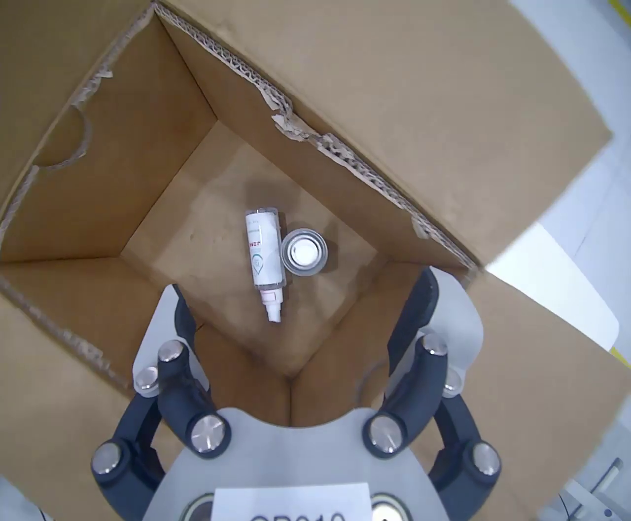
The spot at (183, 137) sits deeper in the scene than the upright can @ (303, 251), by 5.6cm.
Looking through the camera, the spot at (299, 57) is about 14.5cm away.
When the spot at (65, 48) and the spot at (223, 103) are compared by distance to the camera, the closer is the spot at (65, 48).
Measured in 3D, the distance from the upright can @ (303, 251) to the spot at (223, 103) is 16.4cm.
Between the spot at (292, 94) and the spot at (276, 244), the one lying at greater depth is the spot at (276, 244).
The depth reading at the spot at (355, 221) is 27.7cm.
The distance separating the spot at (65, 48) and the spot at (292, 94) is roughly 14.3cm.
